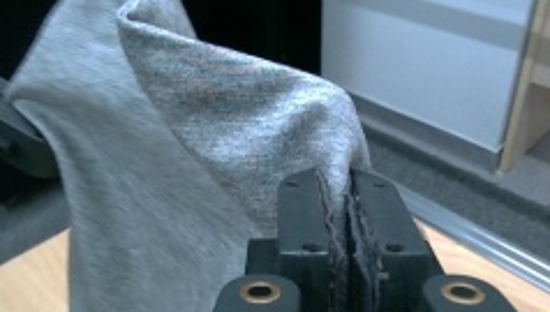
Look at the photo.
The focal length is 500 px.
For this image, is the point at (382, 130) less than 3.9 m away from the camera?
Yes
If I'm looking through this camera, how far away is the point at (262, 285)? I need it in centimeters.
That's 6.9 cm.
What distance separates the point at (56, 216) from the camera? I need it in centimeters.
160.7 cm, roughly.
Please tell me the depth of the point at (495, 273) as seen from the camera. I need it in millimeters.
It's 528 mm away.
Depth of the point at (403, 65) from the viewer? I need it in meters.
Roughly 1.655 m from the viewpoint.
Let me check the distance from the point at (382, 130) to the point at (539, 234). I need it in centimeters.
I'd say 65.7 cm.
